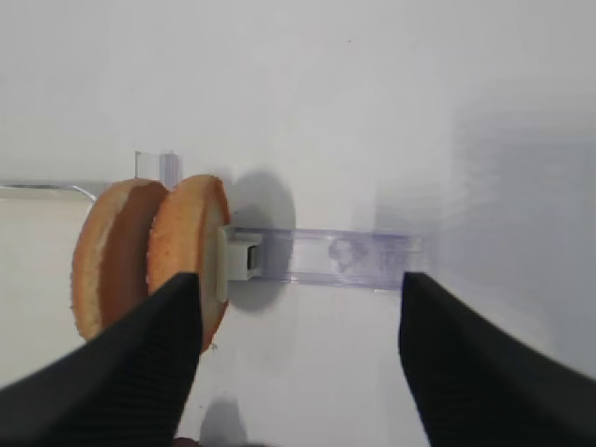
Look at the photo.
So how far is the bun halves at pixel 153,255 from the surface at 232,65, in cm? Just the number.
14.3
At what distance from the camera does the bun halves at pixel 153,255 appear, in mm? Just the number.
210
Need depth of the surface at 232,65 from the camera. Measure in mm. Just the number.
291
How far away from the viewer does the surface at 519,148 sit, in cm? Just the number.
25.8
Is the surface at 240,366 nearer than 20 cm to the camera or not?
no
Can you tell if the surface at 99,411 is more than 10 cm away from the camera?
no
